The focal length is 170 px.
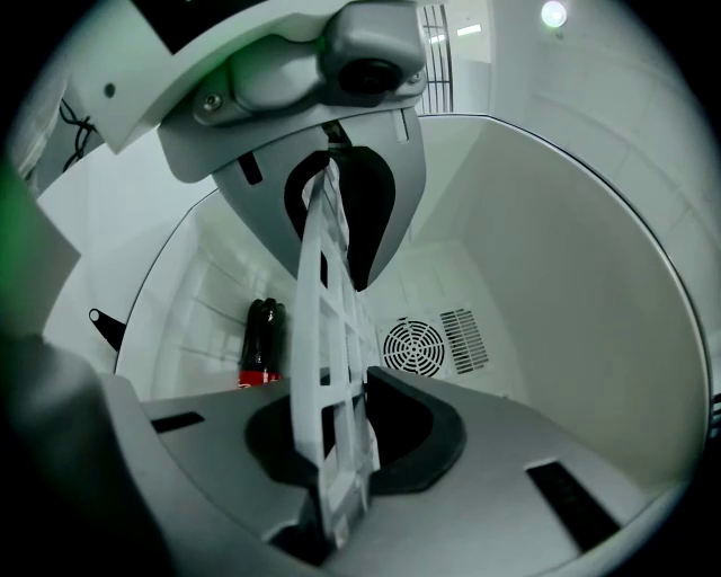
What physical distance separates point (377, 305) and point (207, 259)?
259 mm

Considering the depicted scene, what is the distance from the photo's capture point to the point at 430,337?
0.213 m

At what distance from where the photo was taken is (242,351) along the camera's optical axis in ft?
0.703

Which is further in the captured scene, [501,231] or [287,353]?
[287,353]

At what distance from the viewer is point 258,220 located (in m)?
0.067

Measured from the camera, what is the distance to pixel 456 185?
19.4 cm

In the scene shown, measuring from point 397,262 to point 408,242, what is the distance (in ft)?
0.128

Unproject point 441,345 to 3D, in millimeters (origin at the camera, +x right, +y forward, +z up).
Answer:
(108, 206, -78)

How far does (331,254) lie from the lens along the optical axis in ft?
0.343

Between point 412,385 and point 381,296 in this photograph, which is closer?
point 412,385

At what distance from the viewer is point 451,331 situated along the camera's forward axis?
0.709ft

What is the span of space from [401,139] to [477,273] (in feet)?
0.840

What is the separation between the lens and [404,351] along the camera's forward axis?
20.9 centimetres

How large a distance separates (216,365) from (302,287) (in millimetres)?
214

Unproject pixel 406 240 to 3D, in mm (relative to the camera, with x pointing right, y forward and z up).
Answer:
(80, 280, 80)

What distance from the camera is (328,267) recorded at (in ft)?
0.343

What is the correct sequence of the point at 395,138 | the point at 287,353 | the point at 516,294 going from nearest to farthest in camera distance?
the point at 395,138
the point at 516,294
the point at 287,353

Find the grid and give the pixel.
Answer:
(326,372)
